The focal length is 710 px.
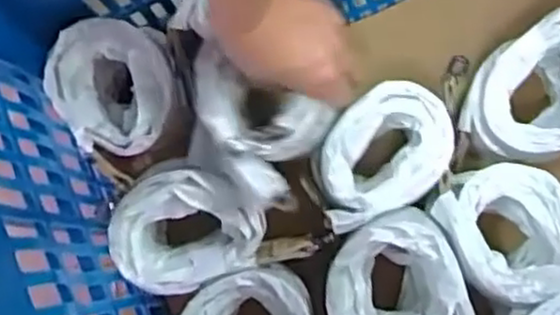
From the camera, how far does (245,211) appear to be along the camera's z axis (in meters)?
0.533

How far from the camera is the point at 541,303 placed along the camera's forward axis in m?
0.490

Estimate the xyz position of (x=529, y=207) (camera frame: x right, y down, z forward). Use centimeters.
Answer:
(18.3, 3.7, 50.8)

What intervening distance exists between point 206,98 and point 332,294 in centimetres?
16.4

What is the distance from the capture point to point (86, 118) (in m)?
0.563

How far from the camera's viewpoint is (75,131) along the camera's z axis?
558 millimetres

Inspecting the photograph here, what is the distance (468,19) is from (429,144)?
0.754ft

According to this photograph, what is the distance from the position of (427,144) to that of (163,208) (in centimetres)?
20.0

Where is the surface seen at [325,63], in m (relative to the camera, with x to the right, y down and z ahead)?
(0.030, -0.062, 0.465)

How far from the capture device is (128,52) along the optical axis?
21.68 inches

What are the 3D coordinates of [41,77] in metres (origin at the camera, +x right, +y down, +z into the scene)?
(-0.176, -0.061, 0.557)

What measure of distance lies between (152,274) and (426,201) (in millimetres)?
207

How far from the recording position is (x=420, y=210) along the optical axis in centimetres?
54.5

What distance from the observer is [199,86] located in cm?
50.3

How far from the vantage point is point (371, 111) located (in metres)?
0.522

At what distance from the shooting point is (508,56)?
523mm

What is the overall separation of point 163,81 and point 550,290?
32.2 cm
